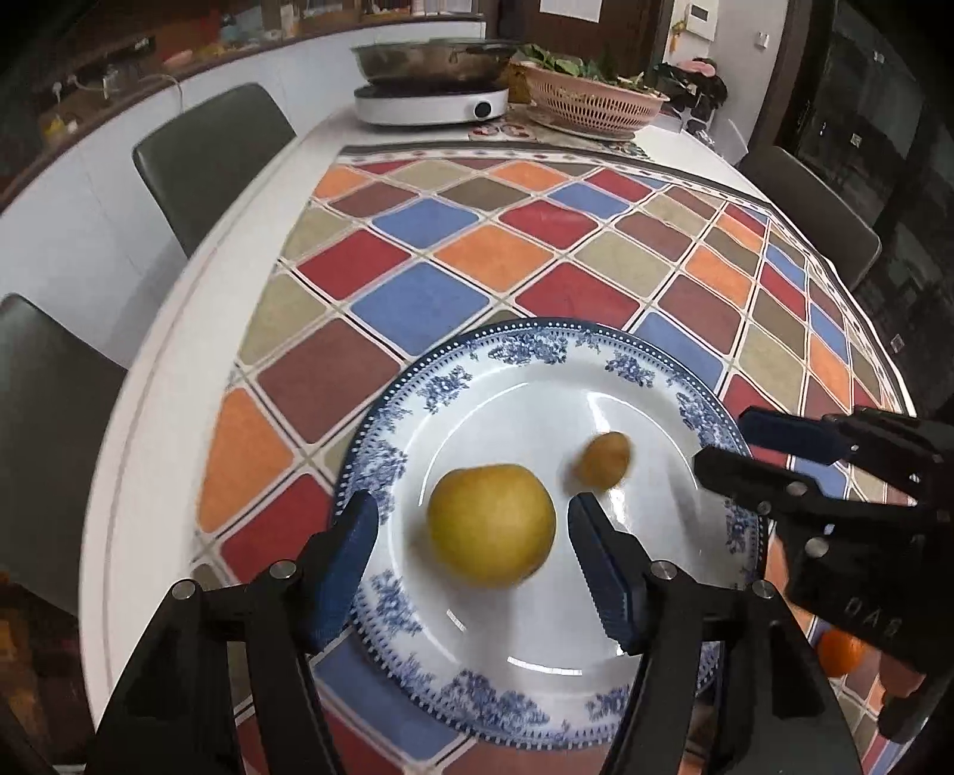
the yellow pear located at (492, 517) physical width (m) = 0.044
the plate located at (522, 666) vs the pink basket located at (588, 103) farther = pink basket
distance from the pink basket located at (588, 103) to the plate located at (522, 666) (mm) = 600
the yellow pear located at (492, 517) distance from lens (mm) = 116
